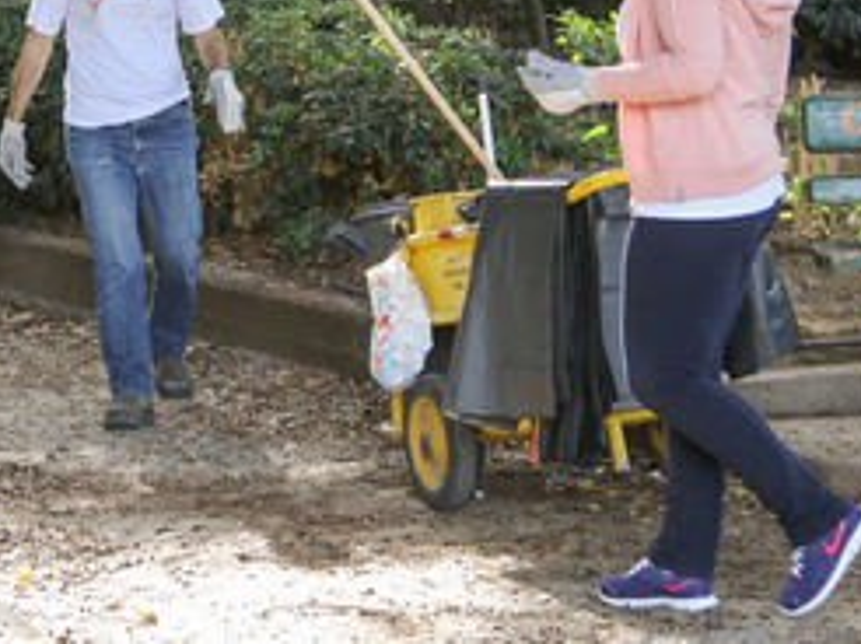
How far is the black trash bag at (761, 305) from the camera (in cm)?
547.3
